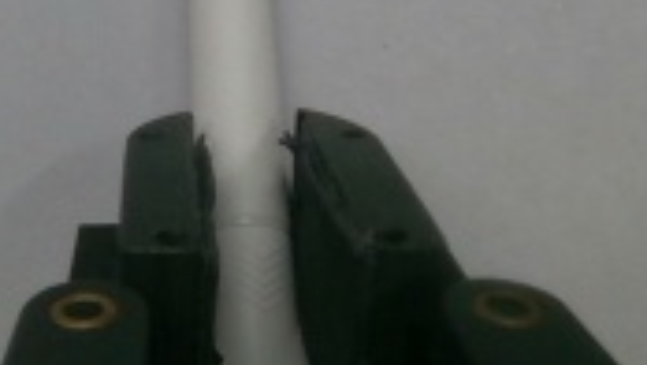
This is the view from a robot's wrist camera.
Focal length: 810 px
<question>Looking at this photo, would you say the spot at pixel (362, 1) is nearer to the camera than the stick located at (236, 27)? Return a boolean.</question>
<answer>False</answer>
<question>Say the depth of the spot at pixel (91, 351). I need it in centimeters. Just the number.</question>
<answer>6</answer>
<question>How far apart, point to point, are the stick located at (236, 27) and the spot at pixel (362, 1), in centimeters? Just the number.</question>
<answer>4</answer>
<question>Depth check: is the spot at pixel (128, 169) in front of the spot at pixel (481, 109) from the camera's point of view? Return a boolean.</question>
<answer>True</answer>
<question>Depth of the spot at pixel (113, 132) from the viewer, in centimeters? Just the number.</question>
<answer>12</answer>
